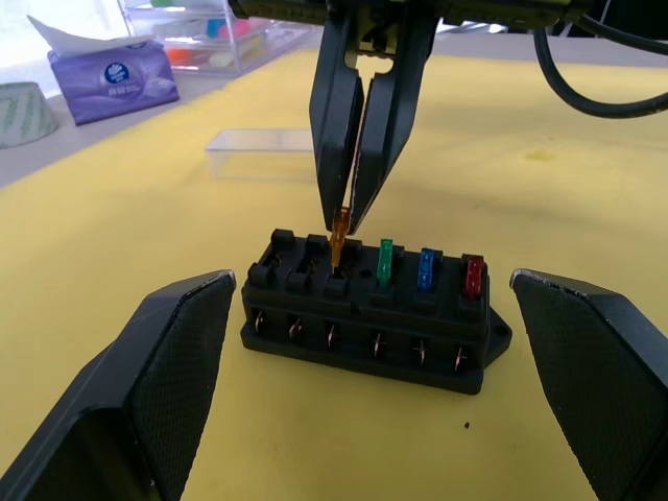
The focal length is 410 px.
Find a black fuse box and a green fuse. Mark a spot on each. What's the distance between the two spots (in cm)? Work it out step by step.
Black fuse box: pixel (434, 336), depth ~ 14.3 cm
Green fuse: pixel (383, 273), depth ~ 15.0 cm
Difference across the image ~ 2.7 cm
Depth difference = 15.0 - 14.3 = 0.7 cm
Straight-line distance = sqrt(difference across the image**2 + depth difference**2) = sqrt(2.7**2 + 0.7**2) = 2.8 cm
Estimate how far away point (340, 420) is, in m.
0.143
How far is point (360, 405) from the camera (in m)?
0.147
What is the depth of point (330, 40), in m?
0.133
